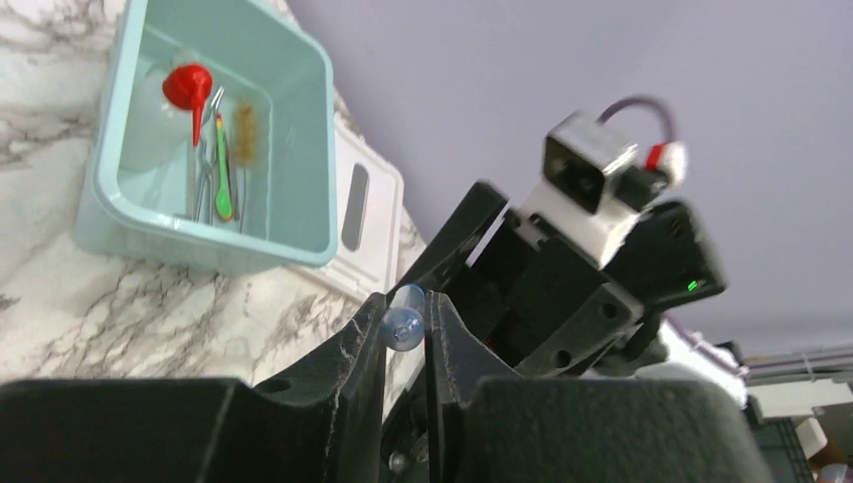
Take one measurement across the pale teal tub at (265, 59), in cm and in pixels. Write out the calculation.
True size ~ 22.1 cm
Edges: (102, 114), (334, 153)
Apparent size = sqrt((334 - 102)**2 + (153 - 114)**2) = 235 px
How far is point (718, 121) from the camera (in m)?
0.614
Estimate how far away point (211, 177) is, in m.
0.514
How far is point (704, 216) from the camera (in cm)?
67.9
